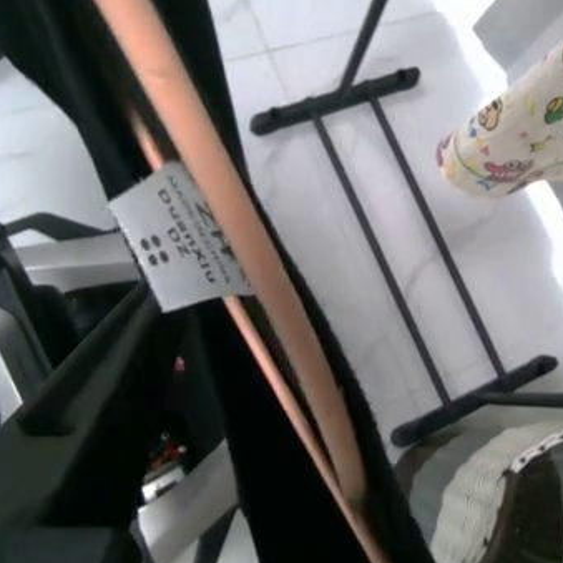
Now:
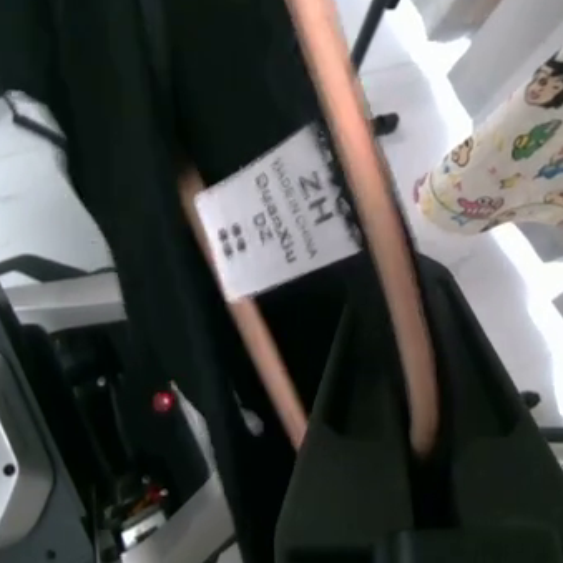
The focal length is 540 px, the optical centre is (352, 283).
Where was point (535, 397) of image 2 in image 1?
[552, 362]
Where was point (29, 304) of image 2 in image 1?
[45, 263]
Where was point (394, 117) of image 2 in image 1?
[415, 71]
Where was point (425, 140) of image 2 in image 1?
[451, 95]
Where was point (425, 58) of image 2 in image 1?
[451, 8]
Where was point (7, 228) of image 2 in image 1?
[22, 185]
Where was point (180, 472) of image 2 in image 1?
[197, 429]
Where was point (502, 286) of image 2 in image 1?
[523, 248]
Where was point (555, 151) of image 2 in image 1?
out of view
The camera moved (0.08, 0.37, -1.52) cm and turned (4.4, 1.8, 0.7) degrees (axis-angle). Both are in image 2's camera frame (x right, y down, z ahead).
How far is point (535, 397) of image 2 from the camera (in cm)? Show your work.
Match in image 1: (552, 362)
Lens distortion: small
With the camera's turn undone = (552, 362) rotated by (-4.4, -1.8, -0.7) degrees = (537, 401)
Shift in y = 401 − 397 = 4 px, too small to triangulate
Depth ≈ 121.7 cm
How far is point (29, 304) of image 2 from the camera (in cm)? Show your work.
Match in image 1: (45, 263)
Lens distortion: small
With the camera's turn undone = (45, 263) rotated by (-4.4, -1.8, -0.7) degrees = (22, 308)
Shift in x = 22 − 29 = -7 px, too small to triangulate
Depth ≈ 79.6 cm
